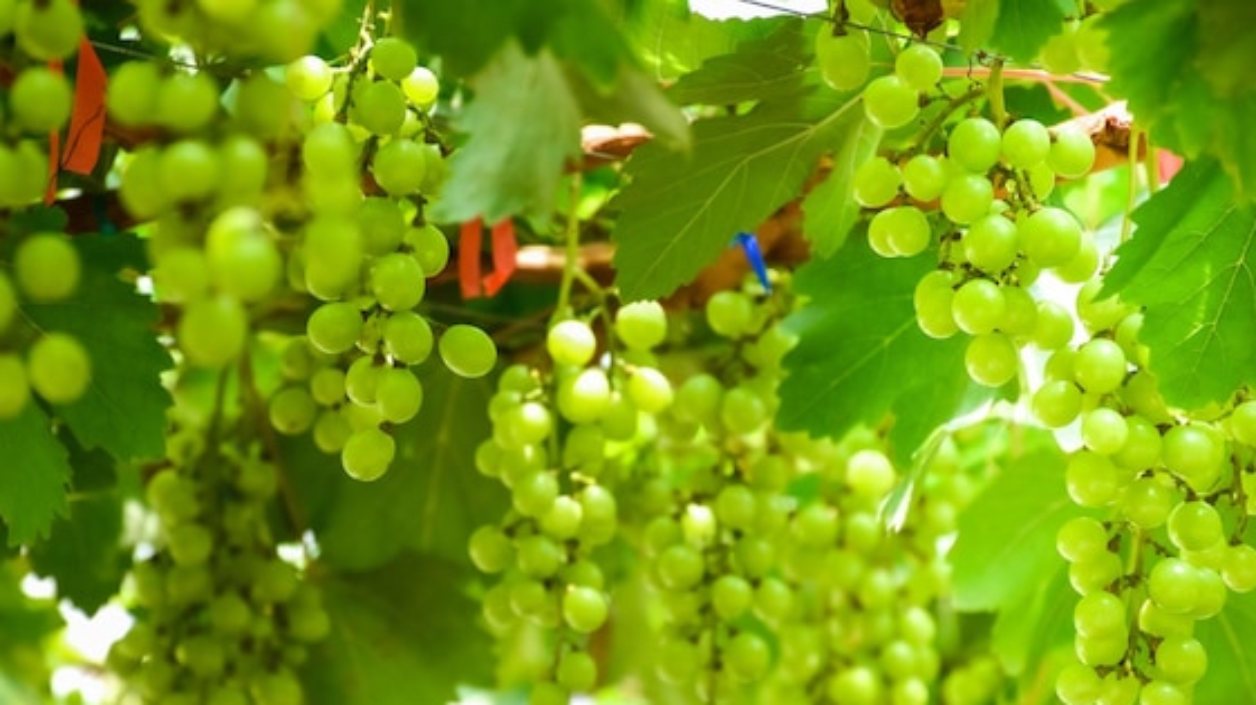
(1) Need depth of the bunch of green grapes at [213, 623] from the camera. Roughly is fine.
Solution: Roughly 1323 mm from the viewpoint.
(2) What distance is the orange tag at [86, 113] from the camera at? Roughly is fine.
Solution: Estimated at 1075 mm.
